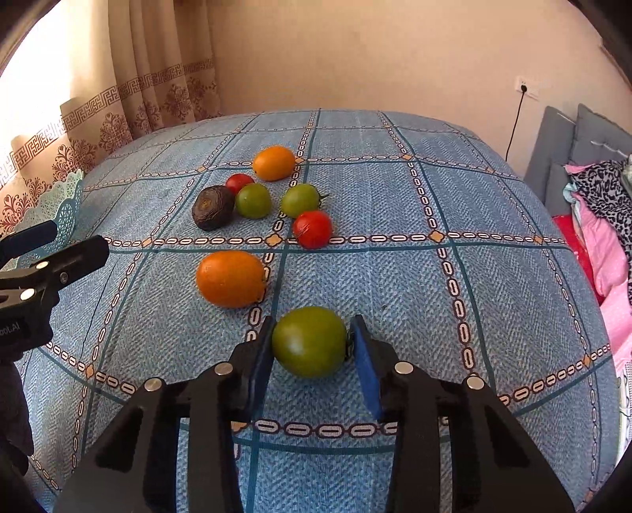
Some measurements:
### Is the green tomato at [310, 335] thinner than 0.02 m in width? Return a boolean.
false

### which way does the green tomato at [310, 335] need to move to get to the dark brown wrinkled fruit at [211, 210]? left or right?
left

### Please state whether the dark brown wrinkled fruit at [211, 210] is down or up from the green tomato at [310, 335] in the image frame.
up

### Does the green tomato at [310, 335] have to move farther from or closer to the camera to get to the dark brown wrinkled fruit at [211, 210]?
farther

